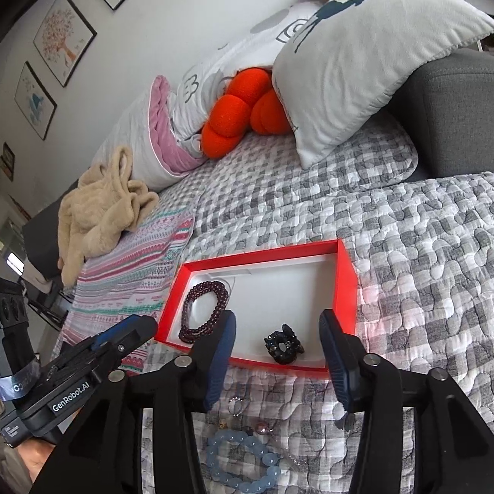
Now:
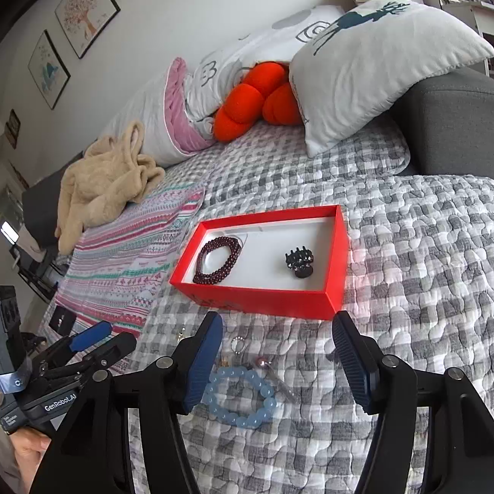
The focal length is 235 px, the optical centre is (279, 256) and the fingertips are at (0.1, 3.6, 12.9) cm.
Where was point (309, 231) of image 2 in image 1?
[306, 273]
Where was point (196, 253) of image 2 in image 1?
[181, 302]
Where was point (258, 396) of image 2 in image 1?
[261, 462]
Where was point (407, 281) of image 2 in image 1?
[431, 324]
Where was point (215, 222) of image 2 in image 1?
[198, 264]
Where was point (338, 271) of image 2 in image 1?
[346, 317]
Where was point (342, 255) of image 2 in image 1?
[349, 296]
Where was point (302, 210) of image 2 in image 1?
[294, 247]
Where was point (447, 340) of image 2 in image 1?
[478, 394]
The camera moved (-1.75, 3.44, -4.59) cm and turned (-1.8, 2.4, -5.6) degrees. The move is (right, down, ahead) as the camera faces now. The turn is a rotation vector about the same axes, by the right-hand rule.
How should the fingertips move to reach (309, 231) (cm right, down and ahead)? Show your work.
Same point in image 1: (306, 273)
Lens distortion: small
Without the rotation = (306, 273) rotated by (1.8, -2.4, 5.6) degrees = (295, 268)
Disparity in y = 268 - 231 = 37 px
Pixels from centre = 268 - 256 = 12 px
Depth = (focal length * move down - pixels from centre * move ahead) / disparity = (235 * 3.44 - 12 * (-4.59)) / 37 = (808.4 - (-55.08)) / 37 = 863.48 / 37 = 23.3 cm
Right of the camera = (x - centre x) * depth / focal length = (309 - 279) * 23.3 / 235 = 3.0 cm
Down from the camera = (y - centre y) * depth / focal length = (231 - 256) * 23.3 / 235 = -2.5 cm
From the fingertips = (right, down, depth) - fingertips = (3.0, -2.5, 23.3) - (0.1, 3.6, 12.9) = (2.9, -6.1, 10.4) cm
Between the fingers? no
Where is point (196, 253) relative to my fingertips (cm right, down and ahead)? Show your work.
Same point in image 1: (181, 302)
Lens distortion: too large to triangulate
Estimated depth ~ 27.9 cm
Right of the camera ~ -10.3 cm
Down from the camera ~ -0.3 cm
From the fingertips = (right, down, depth) - fingertips = (-10.3, -0.3, 27.9) - (0.1, 3.6, 12.9) = (-10.4, -3.9, 15.0) cm
Between the fingers? no
